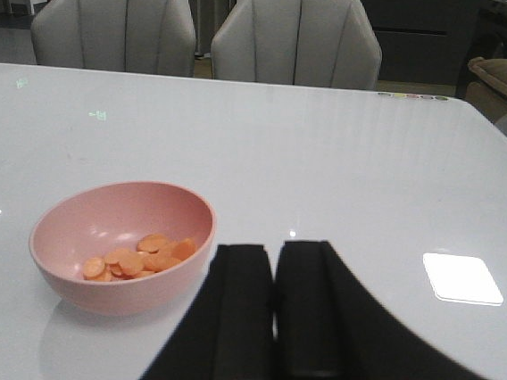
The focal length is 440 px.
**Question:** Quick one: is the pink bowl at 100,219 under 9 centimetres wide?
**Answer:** No

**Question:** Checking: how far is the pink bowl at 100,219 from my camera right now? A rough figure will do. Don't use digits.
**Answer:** Thirty-eight centimetres

